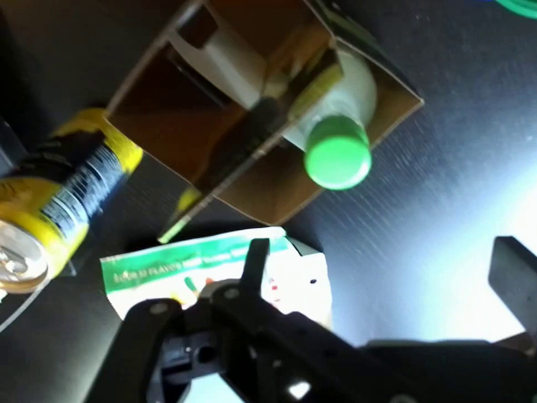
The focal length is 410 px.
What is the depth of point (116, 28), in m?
0.288
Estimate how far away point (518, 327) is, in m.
0.484
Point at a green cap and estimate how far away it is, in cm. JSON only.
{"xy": [337, 154], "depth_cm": 16.0}
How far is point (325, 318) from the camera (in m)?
0.459
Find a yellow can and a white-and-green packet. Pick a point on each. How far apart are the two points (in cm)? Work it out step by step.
Yellow can: at (29, 224), depth ~ 21.0 cm
White-and-green packet: at (197, 268), depth ~ 39.5 cm
Difference in the image plane ~ 6.4 cm
Depth difference = 39.5 - 21.0 = 18.5 cm
Total distance = sqrt(difference in the image plane**2 + depth difference**2) = sqrt(6.4**2 + 18.5**2) = 19.6 cm
